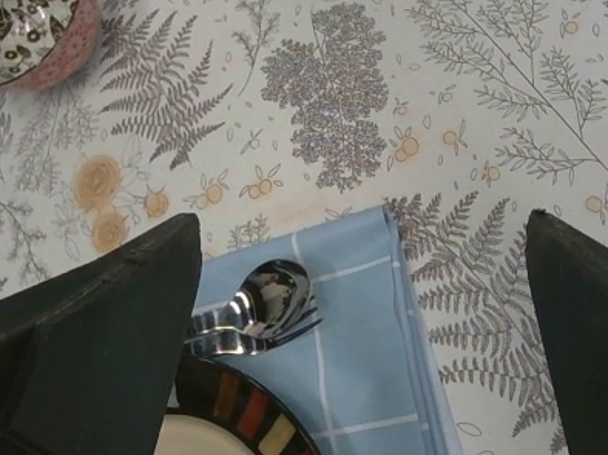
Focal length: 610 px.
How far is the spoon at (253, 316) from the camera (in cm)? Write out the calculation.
Physical span ≈ 3.2 cm
Edges: (237, 290), (267, 337)
Span in pixels = √((267 - 237)² + (337 - 290)²) = 56 px
Distance = focal length × physical span / span in pixels = 610 × 3.2 / 56 = 34.9 cm
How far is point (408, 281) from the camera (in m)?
0.33
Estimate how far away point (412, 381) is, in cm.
30.5
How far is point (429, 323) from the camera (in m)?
0.33
